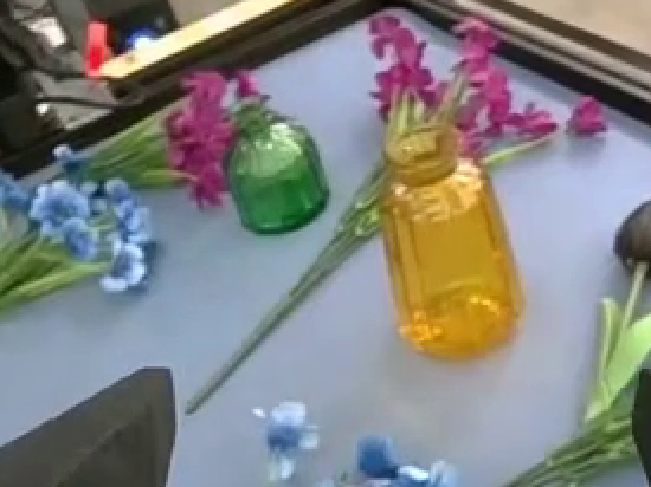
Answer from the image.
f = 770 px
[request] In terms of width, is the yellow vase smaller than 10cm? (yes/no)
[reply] Yes
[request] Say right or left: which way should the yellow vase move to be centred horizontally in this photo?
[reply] Left
